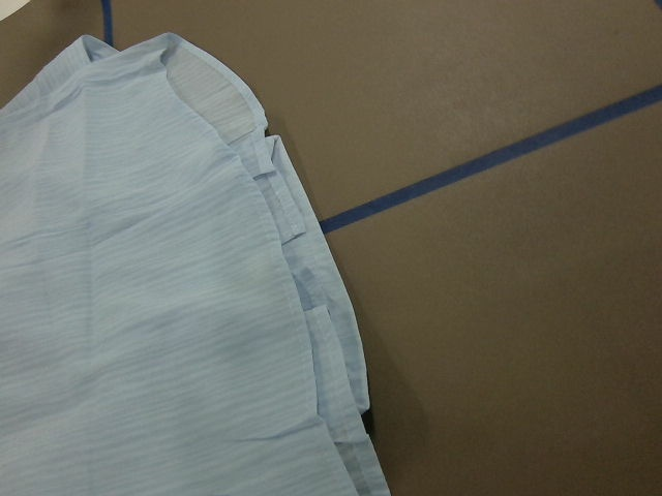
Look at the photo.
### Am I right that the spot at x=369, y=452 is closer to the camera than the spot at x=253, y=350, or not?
yes

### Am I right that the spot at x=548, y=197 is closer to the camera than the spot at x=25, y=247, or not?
yes

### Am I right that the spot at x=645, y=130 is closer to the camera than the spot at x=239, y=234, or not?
yes

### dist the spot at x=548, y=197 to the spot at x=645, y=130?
6.6 centimeters

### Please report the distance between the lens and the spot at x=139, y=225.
35.7 centimeters

